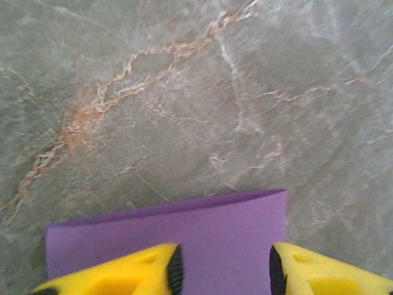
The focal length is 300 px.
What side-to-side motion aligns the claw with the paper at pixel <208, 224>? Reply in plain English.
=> Measured sideways from the fingers, the position of the paper at pixel <208, 224> is 0.6 cm left.
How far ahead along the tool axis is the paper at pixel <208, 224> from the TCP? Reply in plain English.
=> The remaining forward travel before the fingers are even with the paper at pixel <208, 224> is 2.9 cm.
